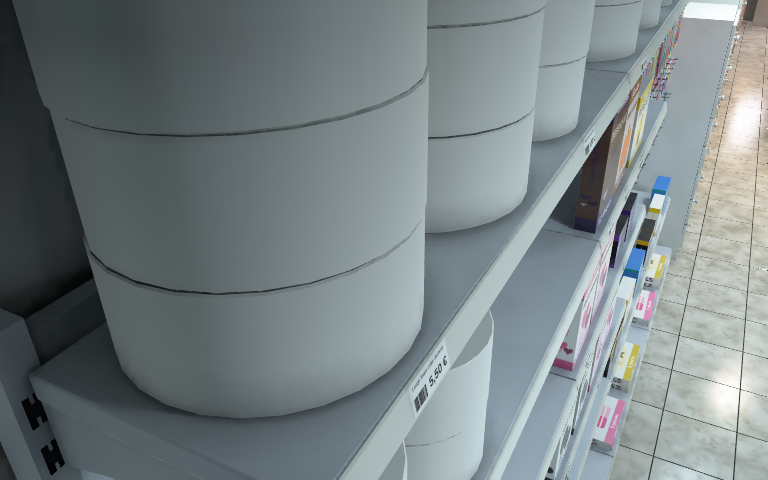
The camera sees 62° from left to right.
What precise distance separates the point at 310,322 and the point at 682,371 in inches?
139.84

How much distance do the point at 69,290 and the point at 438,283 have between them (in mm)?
322

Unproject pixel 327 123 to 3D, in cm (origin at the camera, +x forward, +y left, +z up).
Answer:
(34.6, 3.0, 6.3)

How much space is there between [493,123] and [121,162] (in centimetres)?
36.2

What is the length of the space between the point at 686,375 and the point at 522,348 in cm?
286.3

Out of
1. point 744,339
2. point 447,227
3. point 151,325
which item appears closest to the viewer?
point 151,325

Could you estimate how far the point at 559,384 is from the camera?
1.469 meters

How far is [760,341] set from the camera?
3.677 meters

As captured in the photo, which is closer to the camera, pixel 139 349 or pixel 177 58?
pixel 177 58

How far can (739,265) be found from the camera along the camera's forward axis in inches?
172.23

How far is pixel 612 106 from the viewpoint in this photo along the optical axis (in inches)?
39.97

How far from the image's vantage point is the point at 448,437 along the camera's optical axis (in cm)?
72.2

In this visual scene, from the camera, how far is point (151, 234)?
1.205 ft

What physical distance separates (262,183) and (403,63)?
108 millimetres

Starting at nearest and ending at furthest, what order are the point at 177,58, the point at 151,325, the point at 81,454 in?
the point at 177,58, the point at 151,325, the point at 81,454

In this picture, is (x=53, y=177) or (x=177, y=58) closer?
(x=177, y=58)

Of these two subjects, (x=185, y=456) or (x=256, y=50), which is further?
(x=185, y=456)

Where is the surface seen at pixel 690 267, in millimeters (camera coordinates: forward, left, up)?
(4364, -2081, -187)

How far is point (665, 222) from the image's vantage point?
435.2 cm

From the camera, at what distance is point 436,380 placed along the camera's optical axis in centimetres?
49.4

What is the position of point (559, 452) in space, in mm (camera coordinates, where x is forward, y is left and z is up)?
(1659, -453, -549)

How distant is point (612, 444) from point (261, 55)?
115.21 inches

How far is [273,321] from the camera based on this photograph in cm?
39.1
